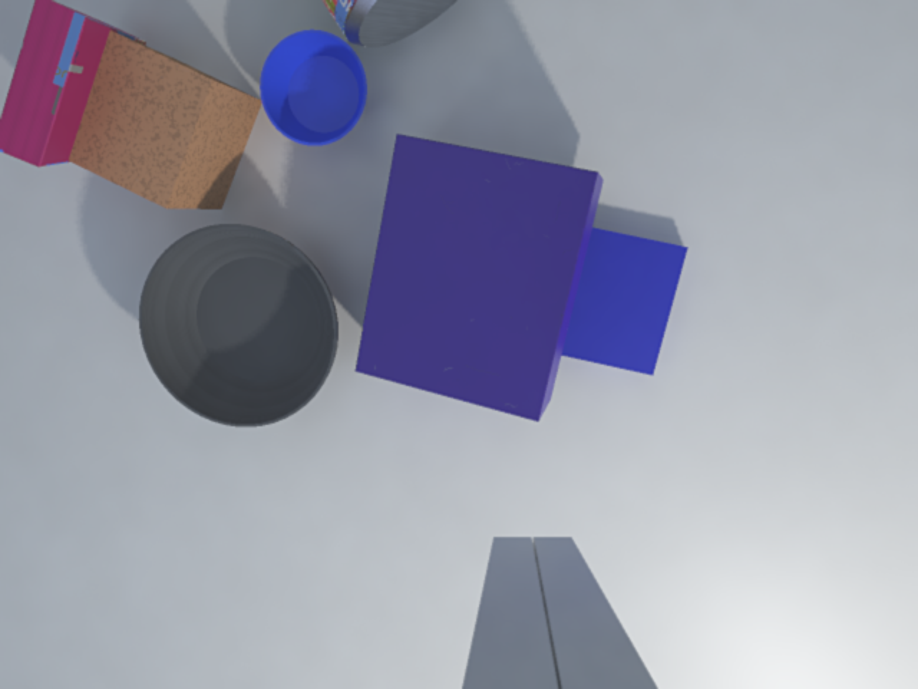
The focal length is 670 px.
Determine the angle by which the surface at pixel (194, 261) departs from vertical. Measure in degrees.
40

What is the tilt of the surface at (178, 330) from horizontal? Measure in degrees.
48

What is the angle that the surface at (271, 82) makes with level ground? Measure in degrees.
68

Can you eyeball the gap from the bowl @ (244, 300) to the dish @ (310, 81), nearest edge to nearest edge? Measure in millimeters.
43

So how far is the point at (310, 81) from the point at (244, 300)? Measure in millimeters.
113

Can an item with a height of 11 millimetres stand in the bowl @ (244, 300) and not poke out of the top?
Yep

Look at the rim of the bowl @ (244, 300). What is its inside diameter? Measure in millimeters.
96

